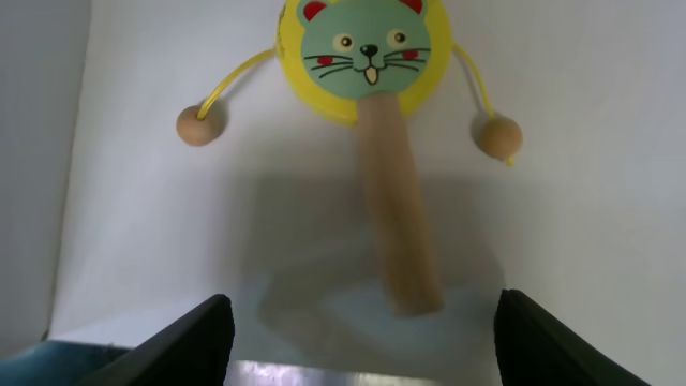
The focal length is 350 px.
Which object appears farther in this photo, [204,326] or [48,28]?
[48,28]

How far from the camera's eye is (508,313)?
0.089 m

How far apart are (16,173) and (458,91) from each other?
131mm

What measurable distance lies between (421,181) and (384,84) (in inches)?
1.26

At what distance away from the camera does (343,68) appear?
97 mm

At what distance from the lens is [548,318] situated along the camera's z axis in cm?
7.8

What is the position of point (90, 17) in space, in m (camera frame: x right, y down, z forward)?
(-0.082, -0.058, 0.113)

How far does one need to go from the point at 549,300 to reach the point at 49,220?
0.156 metres

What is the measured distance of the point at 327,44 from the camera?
0.098 m

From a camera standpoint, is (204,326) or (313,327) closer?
(204,326)

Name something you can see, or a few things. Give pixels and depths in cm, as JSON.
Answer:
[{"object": "rattle", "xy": [369, 97], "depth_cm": 9.7}, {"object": "white shelf", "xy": [600, 193], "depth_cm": 10.8}]

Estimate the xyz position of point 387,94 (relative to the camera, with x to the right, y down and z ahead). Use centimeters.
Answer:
(1.3, -2.8, 9.7)

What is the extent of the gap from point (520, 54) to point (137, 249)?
13.5 cm

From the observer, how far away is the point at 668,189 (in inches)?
4.24

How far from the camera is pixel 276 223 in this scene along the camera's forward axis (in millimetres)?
109

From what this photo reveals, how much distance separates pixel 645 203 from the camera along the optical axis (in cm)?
10.8

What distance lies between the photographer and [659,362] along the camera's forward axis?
10.5 centimetres
